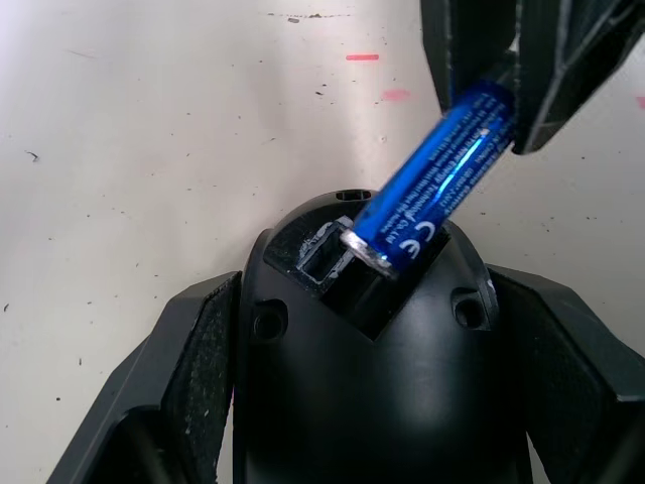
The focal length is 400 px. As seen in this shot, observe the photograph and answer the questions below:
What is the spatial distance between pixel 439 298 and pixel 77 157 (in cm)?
12.2

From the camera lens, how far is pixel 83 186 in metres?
0.12

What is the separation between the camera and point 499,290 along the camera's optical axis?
0.08 meters

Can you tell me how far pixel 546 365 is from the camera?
6.5cm

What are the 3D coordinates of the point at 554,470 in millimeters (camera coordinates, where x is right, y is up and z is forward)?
(38, -38, 64)

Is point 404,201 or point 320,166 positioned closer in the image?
point 404,201

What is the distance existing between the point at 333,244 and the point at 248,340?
2.5 centimetres

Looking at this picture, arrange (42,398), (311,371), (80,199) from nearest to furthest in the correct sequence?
1. (311,371)
2. (42,398)
3. (80,199)

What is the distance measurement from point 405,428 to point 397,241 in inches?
1.39

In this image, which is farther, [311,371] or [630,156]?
[630,156]

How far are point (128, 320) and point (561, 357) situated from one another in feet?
0.33

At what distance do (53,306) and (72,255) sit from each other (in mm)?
15

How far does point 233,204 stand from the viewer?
119mm

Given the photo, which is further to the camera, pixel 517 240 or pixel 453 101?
pixel 517 240

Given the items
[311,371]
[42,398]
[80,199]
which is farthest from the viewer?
[80,199]

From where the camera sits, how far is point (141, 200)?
0.397ft

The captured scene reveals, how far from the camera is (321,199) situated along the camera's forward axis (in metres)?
0.10

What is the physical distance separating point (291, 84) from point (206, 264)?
6.9 cm

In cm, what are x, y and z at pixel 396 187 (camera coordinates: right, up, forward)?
(1.4, 1.1, 7.7)

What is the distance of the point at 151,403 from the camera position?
5.3cm

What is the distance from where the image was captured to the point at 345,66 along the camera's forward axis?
0.450 feet

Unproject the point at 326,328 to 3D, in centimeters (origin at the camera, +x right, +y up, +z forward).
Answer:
(0.0, -1.6, 7.3)

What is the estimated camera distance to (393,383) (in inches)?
3.03
